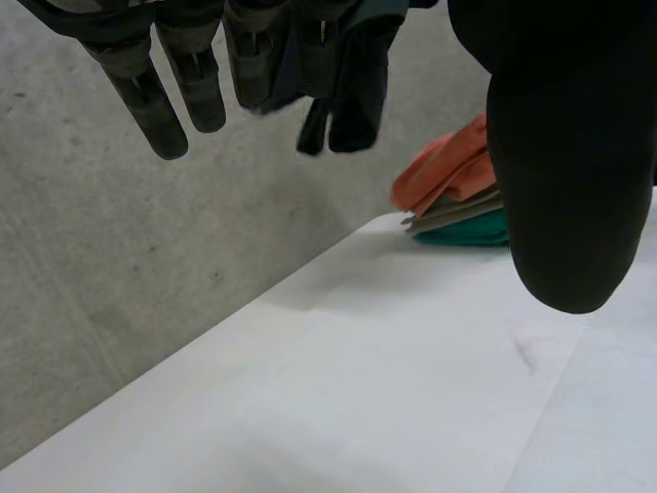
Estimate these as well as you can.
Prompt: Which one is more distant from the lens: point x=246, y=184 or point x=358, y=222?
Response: Point x=358, y=222 sits farther back.

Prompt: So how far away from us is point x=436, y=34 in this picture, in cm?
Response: Approximately 115.6cm.

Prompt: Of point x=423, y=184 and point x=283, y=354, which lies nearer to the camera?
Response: It's point x=283, y=354.

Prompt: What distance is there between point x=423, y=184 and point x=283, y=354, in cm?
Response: Close to 32.2cm.

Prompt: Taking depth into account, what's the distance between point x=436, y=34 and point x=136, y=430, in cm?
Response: Around 120.8cm, point to point.

